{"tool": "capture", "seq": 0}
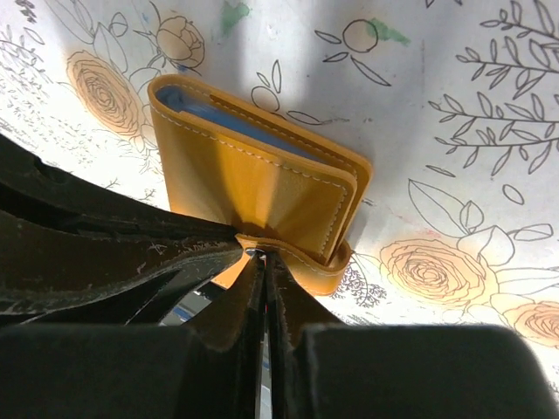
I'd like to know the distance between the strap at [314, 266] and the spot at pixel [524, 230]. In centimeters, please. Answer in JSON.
{"answer_cm": 6.6}
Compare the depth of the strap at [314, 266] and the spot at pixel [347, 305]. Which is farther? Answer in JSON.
{"answer": "spot at pixel [347, 305]"}
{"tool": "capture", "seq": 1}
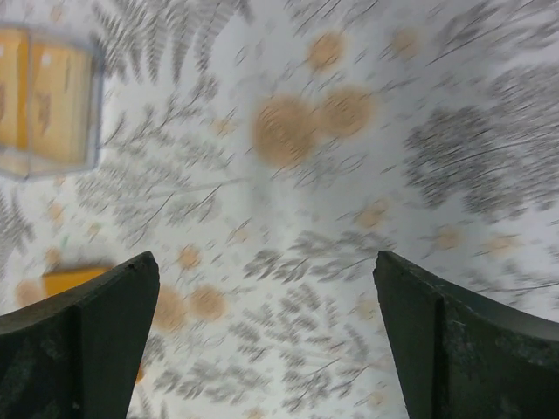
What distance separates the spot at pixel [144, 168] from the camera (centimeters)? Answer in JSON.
{"answer_cm": 28.2}
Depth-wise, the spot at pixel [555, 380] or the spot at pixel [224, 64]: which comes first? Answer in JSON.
{"answer": "spot at pixel [555, 380]"}
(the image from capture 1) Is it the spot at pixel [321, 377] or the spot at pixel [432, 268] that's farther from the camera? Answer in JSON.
{"answer": "spot at pixel [321, 377]"}
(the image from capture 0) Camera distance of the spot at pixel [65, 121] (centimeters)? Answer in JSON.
{"answer_cm": 18.6}
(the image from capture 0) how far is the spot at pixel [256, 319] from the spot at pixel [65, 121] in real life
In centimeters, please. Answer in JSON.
{"answer_cm": 15.5}
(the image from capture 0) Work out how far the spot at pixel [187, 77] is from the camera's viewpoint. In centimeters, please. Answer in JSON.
{"answer_cm": 12.5}
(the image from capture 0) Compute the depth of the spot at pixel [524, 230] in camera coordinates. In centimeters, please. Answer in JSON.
{"answer_cm": 10.7}
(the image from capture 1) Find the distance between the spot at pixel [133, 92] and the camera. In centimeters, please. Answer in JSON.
{"answer_cm": 27.3}
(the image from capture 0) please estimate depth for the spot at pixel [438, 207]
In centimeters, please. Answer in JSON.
{"answer_cm": 11.5}
